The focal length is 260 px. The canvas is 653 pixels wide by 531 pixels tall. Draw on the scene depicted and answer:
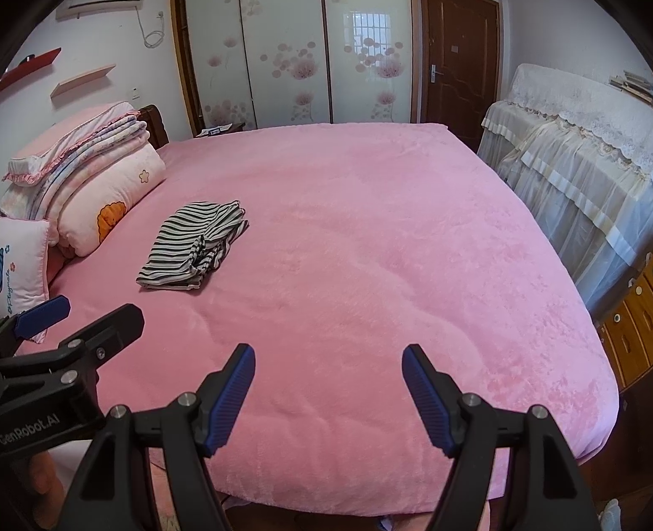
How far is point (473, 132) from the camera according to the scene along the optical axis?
243.5cm

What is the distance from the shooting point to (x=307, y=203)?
0.705m

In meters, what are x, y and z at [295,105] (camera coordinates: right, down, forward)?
(-0.280, -1.438, 1.983)

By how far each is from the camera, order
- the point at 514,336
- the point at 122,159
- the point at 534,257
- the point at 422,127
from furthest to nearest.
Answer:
1. the point at 422,127
2. the point at 122,159
3. the point at 534,257
4. the point at 514,336

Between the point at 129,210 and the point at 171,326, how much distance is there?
2.553 ft

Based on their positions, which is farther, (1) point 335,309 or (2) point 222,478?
(1) point 335,309

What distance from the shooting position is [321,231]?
589 millimetres

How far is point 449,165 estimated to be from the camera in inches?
34.46

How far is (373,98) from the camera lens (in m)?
1.878

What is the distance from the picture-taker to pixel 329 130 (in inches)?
53.04

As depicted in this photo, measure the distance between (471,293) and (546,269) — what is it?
0.268 meters

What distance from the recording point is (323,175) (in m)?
0.858

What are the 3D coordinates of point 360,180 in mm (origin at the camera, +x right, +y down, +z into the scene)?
(109, -278, 804)

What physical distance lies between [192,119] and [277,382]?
2.706 m

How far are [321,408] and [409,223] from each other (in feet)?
1.571

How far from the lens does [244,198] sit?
789 mm

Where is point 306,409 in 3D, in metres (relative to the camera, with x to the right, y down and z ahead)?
(-0.026, 0.185, 0.294)

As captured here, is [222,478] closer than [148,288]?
Yes

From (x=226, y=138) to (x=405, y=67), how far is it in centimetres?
157.2

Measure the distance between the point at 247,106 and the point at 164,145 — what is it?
86.4 cm

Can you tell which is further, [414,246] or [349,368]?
[414,246]

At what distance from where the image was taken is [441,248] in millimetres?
532

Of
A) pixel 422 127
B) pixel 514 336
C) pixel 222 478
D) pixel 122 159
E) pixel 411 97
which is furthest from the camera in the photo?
pixel 411 97
